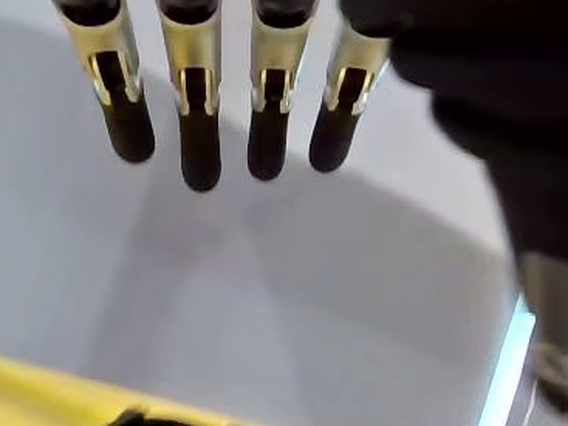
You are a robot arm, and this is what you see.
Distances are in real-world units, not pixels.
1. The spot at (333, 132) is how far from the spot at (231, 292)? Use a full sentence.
The real-world distance between the spot at (231, 292) and the spot at (333, 132) is approximately 36.6 centimeters.
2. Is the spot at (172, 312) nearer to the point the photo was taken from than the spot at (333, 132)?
No.
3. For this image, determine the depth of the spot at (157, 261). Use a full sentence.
From the viewpoint of this photo, the spot at (157, 261) is 50.1 centimeters away.
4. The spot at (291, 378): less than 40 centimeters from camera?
No.
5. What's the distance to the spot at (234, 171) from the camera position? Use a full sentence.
The spot at (234, 171) has a depth from the camera of 54.6 centimeters.
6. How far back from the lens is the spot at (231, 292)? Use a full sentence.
The spot at (231, 292) lies at roughly 52.7 centimeters from the camera.
